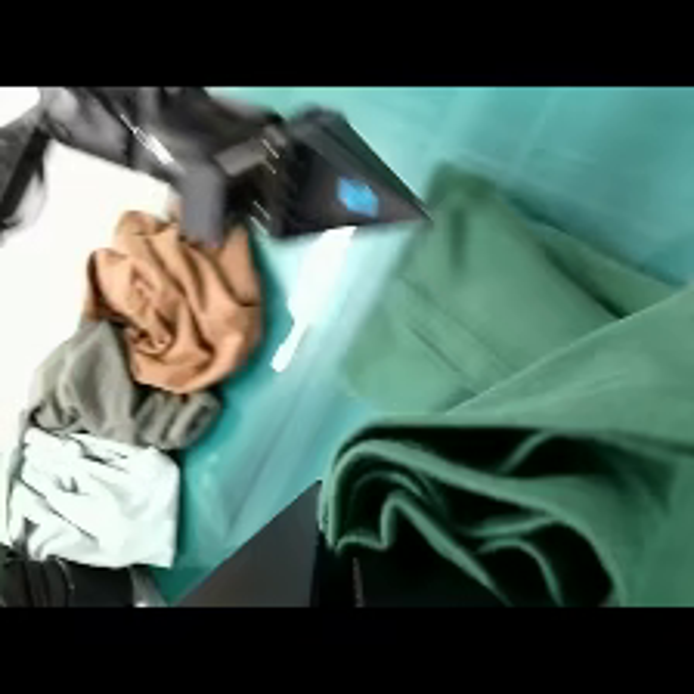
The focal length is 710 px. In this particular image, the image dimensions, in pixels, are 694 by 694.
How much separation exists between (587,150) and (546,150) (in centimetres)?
3.0

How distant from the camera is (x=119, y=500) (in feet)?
2.425

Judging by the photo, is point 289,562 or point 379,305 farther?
point 379,305

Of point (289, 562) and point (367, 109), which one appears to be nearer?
point (289, 562)

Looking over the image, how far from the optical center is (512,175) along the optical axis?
52.9cm

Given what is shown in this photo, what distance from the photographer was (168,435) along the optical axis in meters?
0.722

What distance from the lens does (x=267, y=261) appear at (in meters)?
0.707

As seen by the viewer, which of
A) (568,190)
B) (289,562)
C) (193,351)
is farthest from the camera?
(193,351)

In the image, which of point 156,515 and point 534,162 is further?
point 156,515

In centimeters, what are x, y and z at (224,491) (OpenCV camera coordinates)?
(-7.8, 10.8, 72.3)

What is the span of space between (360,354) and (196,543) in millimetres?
297

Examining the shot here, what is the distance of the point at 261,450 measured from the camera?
689mm

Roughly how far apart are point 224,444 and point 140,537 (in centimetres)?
13.1

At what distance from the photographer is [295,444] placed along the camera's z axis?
656mm

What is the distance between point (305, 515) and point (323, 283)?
1.626 ft

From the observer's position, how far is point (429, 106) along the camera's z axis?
1.935 feet

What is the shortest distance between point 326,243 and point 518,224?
0.704 ft

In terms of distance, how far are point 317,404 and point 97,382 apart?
0.245 metres

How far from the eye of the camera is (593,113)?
49.1 cm

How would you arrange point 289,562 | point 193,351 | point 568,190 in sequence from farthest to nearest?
point 193,351 → point 568,190 → point 289,562

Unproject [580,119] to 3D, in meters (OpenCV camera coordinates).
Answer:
(0.195, -0.186, 0.496)

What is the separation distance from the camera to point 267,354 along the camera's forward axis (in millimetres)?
694

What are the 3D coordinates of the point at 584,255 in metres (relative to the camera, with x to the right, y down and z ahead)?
(0.182, -0.084, 0.458)
